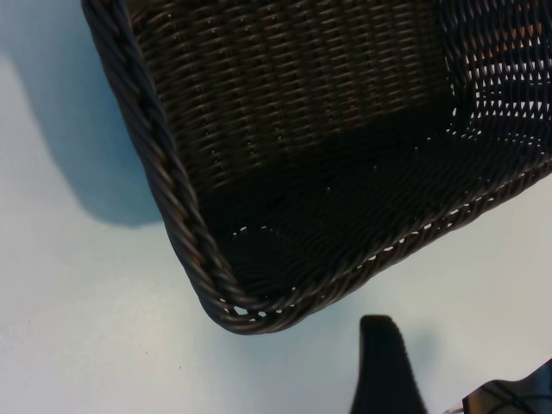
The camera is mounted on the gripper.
**Question:** How far does the spot at <334, 355> sit from the spot at <219, 189> (m)?
**Answer:** 0.177 metres.

**Question:** How far does the spot at <304, 217> sit from the spot at <195, 181> (m)?
**Answer:** 0.075 metres.

**Question:** How far does the spot at <360, 18> sit from the spot at <20, 122> (m)?
**Answer:** 0.244 metres.

